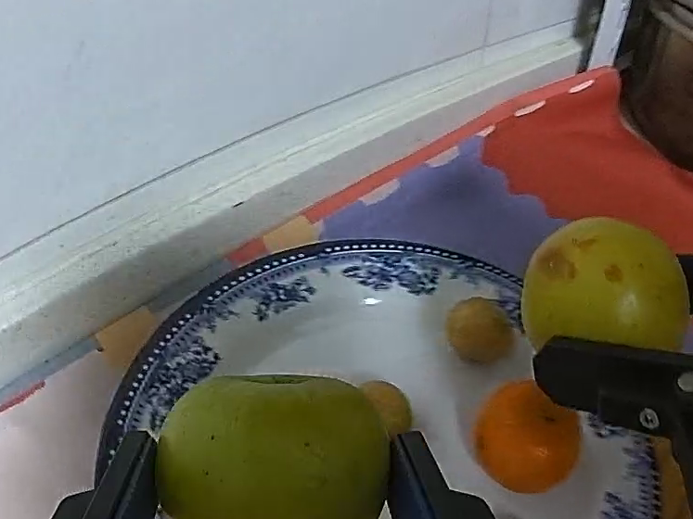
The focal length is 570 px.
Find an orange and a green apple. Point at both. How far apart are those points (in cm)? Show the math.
Orange: at (527, 436), depth ~ 18.0 cm
Green apple: at (272, 491), depth ~ 9.9 cm
Gap across the image ~ 8.9 cm
Depth gap = 18.0 - 9.9 = 8.1 cm
Distance = sqrt(gap across the image**2 + depth gap**2) = sqrt(8.9**2 + 8.1**2) = 12.0 cm
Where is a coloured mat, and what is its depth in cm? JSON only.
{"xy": [604, 153], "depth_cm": 33.6}
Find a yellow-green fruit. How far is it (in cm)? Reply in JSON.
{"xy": [606, 284], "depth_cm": 12.4}
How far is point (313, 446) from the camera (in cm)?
10.2
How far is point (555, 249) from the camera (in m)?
0.14
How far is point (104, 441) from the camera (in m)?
0.20
